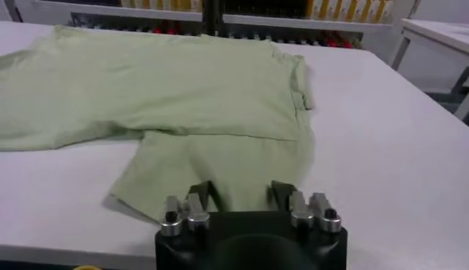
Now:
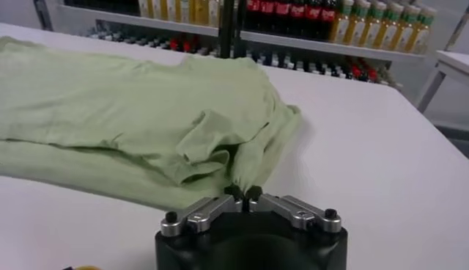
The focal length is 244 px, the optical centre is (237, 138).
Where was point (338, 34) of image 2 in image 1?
[313, 10]
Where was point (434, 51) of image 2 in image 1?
[399, 20]
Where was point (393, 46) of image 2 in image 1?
[363, 18]
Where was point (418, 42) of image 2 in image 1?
[385, 12]
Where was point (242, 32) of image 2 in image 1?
[224, 15]
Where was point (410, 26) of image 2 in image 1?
out of view
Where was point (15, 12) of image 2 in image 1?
out of view
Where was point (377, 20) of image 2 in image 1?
out of view
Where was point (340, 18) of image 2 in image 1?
out of view
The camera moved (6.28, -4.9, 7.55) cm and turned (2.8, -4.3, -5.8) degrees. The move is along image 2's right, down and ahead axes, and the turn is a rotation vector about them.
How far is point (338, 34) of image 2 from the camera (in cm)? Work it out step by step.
Same point in image 1: (313, 10)
Lens distortion: small
Corrected for the turn = (313, 10) rotated by (-2.8, 4.3, 5.8) degrees = (344, 31)
Shift in x = 344 - 338 = 6 px, too small to triangulate
Estimated depth ≈ 115.2 cm
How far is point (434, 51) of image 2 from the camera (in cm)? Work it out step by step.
Same point in image 1: (399, 20)
Lens distortion: small
Corrected for the turn = (399, 20) rotated by (-2.8, 4.3, 5.8) degrees = (434, 47)
Shift in y = 47 - 51 = -4 px, too small to triangulate
Estimated depth ≈ 108.7 cm
